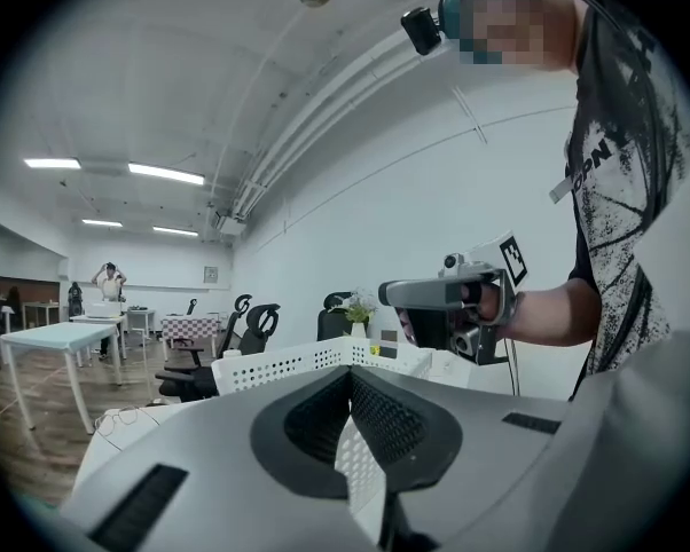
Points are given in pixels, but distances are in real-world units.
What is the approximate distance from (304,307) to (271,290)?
1073 millimetres

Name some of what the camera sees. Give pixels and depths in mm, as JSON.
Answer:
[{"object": "basket", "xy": [282, 365], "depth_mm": 332}]

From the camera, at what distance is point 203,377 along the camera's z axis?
3.464ft

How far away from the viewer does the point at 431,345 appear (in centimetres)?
19.5

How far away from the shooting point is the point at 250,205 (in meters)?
2.827

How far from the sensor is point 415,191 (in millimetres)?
1131

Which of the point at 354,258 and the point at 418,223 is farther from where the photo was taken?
the point at 354,258

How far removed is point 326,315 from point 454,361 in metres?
1.092

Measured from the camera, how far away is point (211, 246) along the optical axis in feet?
16.049

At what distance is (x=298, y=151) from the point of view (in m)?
1.727

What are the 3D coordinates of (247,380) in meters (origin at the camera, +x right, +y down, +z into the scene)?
(-0.186, 0.197, 0.272)

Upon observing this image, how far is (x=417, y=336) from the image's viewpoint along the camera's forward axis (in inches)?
7.69

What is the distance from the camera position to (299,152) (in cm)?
172.2

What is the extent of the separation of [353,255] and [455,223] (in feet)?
2.793

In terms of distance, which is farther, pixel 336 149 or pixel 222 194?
pixel 222 194

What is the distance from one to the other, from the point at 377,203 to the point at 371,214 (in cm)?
10.6

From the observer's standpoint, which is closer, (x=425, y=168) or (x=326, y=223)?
(x=425, y=168)

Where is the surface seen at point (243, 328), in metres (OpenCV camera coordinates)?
(-2.735, 1.392, 4.180)
